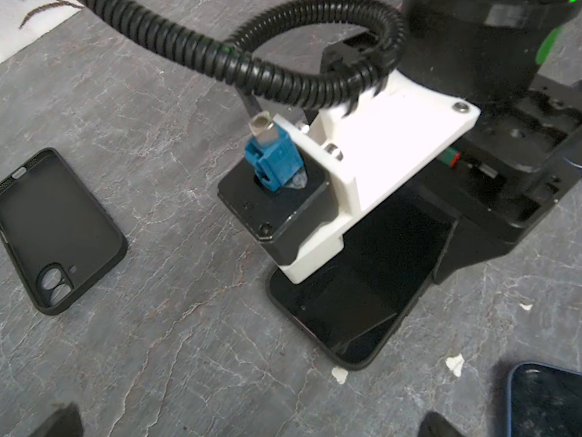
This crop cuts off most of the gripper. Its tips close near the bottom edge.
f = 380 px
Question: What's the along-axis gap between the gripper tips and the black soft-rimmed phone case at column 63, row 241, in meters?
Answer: 0.196 m

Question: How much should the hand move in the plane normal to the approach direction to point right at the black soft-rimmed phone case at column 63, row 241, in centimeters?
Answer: left: 14.1 cm and down: 6.6 cm

